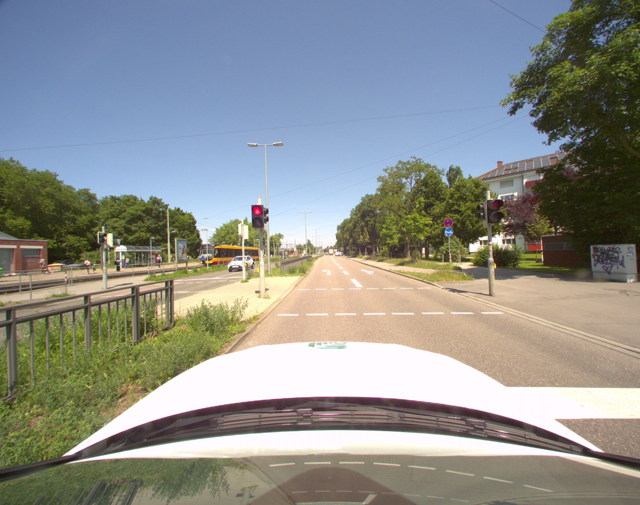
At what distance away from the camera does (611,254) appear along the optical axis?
30.3 feet

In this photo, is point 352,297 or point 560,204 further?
point 560,204

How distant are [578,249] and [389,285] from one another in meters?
9.68

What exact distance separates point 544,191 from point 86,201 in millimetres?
92488

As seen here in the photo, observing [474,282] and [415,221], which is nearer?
[474,282]

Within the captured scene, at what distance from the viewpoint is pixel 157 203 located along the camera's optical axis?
55.0 m

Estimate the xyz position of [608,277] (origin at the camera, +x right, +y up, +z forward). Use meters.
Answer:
(11.09, -1.03, 9.35)

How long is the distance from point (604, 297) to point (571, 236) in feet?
24.0

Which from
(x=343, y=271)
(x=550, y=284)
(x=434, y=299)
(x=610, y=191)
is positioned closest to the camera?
(x=434, y=299)

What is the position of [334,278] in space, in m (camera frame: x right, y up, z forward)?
(0.60, -1.56, 13.67)

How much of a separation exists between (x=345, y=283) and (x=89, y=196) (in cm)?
8547

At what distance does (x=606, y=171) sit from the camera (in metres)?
11.1

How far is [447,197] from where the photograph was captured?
34.7 m

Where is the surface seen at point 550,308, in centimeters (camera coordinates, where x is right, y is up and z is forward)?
(558, -139, 591)

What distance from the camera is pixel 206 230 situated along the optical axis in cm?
2367

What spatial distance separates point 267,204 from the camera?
15664 mm

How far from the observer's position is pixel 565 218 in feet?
38.8

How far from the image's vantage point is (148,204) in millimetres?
52274

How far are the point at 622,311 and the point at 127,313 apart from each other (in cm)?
976

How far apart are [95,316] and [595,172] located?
1919 centimetres

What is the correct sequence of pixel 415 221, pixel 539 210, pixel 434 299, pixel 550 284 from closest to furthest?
pixel 434 299, pixel 550 284, pixel 539 210, pixel 415 221

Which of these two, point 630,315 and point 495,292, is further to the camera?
point 495,292

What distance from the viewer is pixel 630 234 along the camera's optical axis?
963 centimetres
